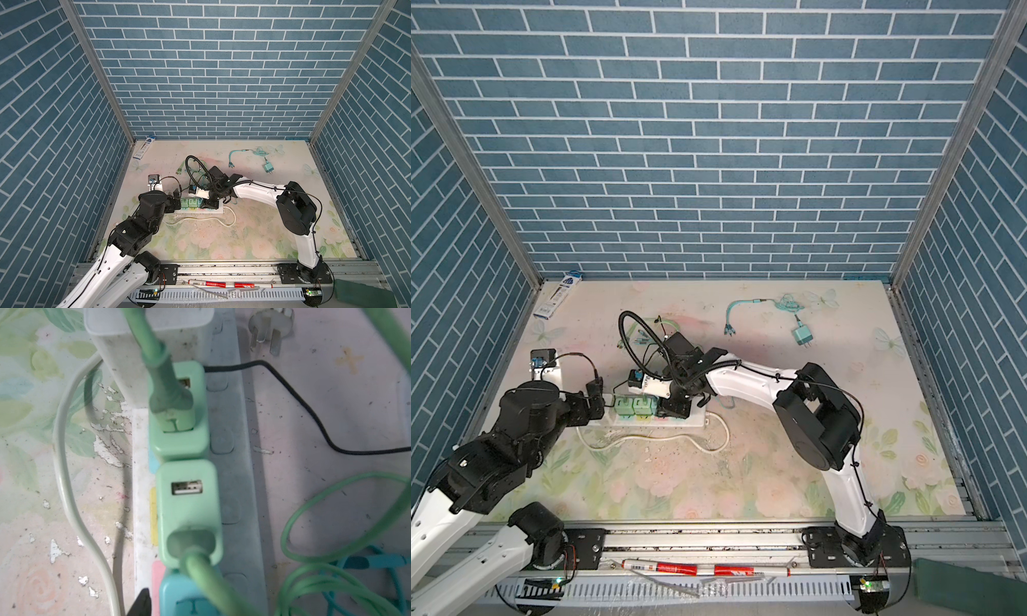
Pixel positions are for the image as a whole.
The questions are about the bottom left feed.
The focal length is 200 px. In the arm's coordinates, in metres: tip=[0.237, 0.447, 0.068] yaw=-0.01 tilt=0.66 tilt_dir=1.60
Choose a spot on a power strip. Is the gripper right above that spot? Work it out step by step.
Power strip: at (238, 471)
Going straight down, the gripper lands at: (182, 598)
Gap right in the picture: about 0.035 m
Gap up in the picture: about 0.063 m
Picture right, in the arm's axes = (cos(yaw), sin(yaw)) = (cos(-0.01), sin(-0.01)) = (1.000, -0.010)
Picture up, in the arm's axes = (-sin(yaw), cos(yaw)) = (0.010, 1.000)
Move = gap right * picture right + gap up * picture up = 0.035 * (1.000, -0.010) + 0.063 * (0.010, 1.000) = (0.036, 0.063) m
New position = tip + move = (0.237, 0.447) + (0.036, 0.063) = (0.273, 0.510) m
Length of the move = sqrt(0.036^2 + 0.063^2) = 0.073 m
Lined up (within 0.02 m)? 0.073 >= 0.02, so no
